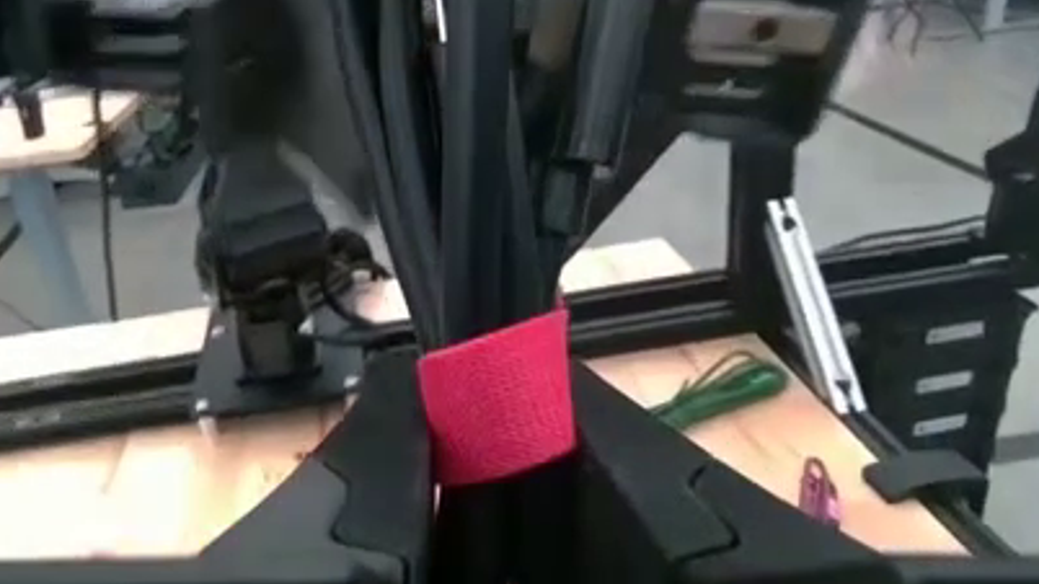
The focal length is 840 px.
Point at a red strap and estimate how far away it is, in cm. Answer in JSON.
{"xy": [489, 414], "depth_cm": 8.4}
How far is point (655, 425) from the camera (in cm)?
8.4
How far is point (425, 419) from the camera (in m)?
0.085
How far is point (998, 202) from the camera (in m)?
0.659
